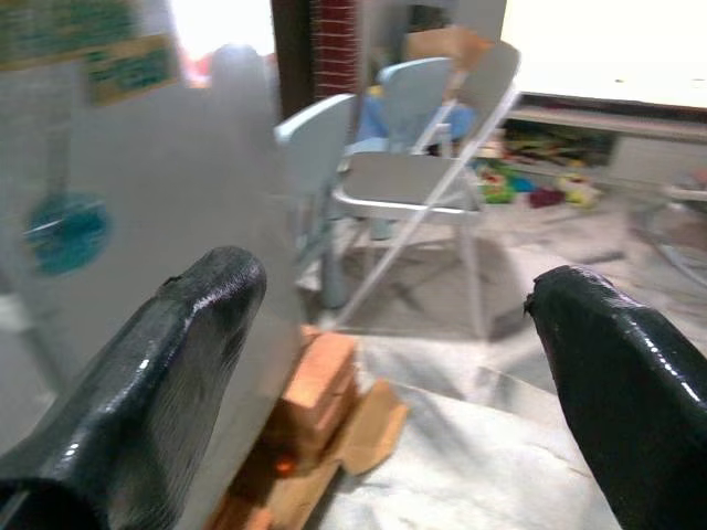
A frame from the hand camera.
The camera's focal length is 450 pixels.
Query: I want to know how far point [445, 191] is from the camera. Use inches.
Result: 39.8 inches
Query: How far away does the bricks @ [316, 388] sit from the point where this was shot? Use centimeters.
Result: 87.7 centimeters
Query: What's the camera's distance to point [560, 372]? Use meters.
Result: 0.091 meters
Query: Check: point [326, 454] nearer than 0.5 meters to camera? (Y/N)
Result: N
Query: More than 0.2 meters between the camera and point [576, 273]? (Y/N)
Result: N
